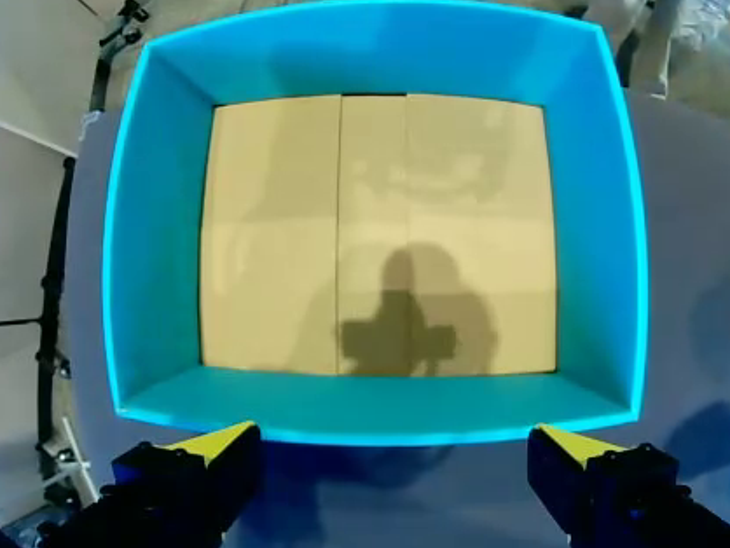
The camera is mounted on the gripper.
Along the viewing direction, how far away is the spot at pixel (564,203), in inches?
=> Approx. 11.9 inches.
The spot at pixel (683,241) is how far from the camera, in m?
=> Approx. 0.317 meters.
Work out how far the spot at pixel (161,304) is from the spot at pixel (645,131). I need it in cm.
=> Approx. 54.9 centimeters.
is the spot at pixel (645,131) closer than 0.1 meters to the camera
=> No.
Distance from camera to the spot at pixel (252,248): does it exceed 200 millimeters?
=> Yes.
